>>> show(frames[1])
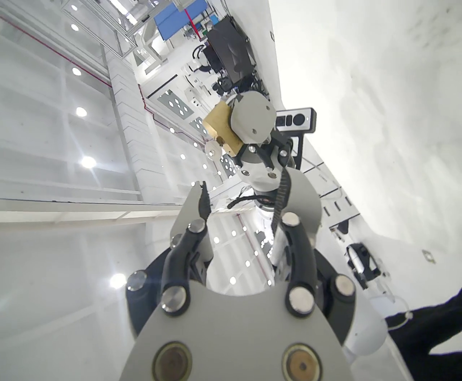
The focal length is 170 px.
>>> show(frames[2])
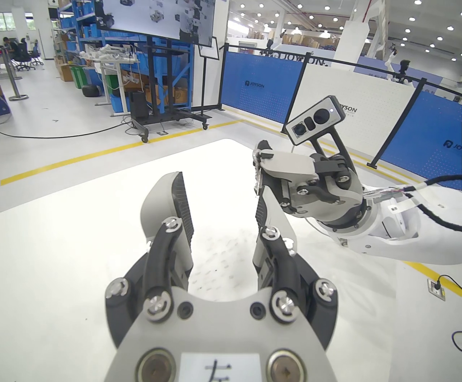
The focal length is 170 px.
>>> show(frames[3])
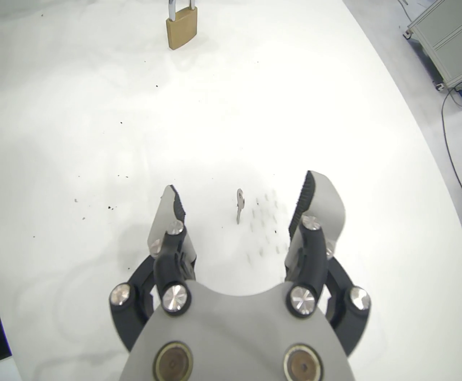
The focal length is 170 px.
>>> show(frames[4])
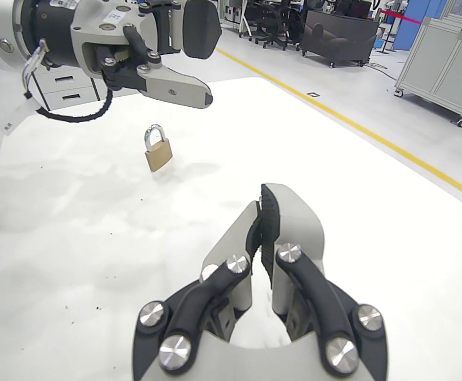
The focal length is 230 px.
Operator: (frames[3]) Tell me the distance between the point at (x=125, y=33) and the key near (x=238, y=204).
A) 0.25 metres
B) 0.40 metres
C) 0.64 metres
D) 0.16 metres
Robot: A
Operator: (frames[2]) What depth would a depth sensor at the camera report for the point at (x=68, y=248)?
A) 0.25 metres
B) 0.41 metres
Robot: A
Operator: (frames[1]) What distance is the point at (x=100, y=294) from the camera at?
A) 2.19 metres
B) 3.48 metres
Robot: A
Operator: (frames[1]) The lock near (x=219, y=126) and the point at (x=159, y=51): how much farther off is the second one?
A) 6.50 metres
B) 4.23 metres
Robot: B
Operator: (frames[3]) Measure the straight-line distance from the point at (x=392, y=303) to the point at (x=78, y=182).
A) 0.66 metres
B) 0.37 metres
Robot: B
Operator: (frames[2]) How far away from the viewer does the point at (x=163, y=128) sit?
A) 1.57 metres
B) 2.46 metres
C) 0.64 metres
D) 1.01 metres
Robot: B
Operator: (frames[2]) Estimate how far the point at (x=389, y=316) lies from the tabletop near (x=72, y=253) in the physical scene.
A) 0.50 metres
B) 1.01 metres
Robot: A
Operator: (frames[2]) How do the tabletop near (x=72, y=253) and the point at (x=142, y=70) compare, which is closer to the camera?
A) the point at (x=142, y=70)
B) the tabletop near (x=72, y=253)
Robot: B
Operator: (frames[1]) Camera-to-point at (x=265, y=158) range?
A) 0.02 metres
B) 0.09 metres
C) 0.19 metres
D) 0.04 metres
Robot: C
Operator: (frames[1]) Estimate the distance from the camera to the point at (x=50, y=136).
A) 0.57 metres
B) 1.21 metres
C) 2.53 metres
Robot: C
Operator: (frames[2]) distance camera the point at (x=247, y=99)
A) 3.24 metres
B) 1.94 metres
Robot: A
